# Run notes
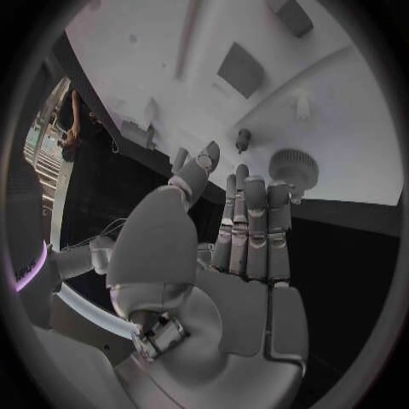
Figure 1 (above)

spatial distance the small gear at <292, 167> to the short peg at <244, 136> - 5.5 cm
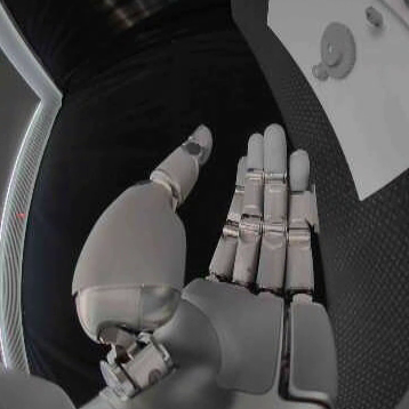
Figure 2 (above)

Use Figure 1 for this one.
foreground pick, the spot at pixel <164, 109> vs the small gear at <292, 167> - the small gear at <292, 167>
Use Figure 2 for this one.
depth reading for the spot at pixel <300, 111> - 25.6 cm
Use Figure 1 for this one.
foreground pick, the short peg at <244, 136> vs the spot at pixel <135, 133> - the short peg at <244, 136>
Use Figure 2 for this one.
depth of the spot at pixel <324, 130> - 20.1 cm
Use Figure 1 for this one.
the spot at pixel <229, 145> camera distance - 13.6 cm
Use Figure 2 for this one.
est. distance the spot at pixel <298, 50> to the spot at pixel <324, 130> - 12.7 cm
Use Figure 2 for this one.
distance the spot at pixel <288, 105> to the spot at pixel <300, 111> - 5.6 cm
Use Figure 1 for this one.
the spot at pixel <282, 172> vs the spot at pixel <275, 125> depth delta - 2.6 cm
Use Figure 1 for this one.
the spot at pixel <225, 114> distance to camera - 9.4 cm
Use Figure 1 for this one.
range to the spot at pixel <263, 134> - 9.7 cm
